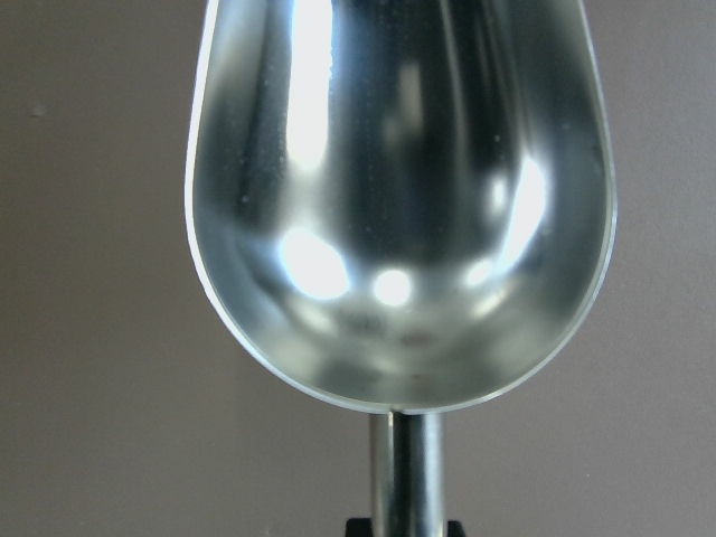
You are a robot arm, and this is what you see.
Q: Tell me the distance from the camera to the spot at pixel <150, 62>.
A: It's roughly 24.0 cm from the lens.
Q: How far away does the spot at pixel <120, 286> sit from the point where this was shot?
A: About 25.7 cm from the camera.
Q: In this picture, how far from the camera is the spot at pixel <636, 307>?
A: It's roughly 26.1 cm from the lens.
Q: The spot at pixel <100, 367> closer than 40 cm to the lens?
A: yes
Q: depth from camera for the spot at pixel <672, 383>
A: Looks like 26.7 cm.
